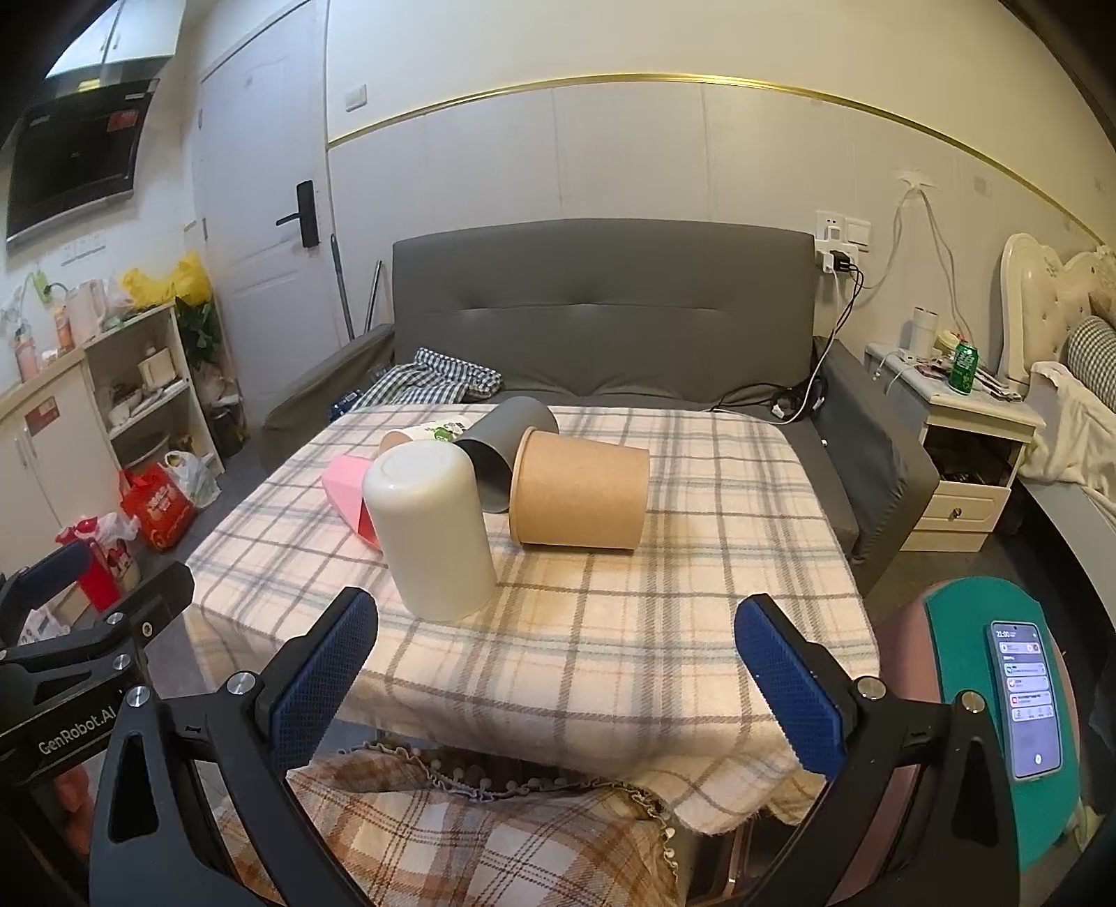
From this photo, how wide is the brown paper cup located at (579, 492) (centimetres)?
8.6 cm
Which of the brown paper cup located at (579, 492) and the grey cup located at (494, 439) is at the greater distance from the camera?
the grey cup
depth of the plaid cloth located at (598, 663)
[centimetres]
22.9 cm
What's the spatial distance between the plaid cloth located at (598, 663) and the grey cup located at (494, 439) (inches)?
7.3 in
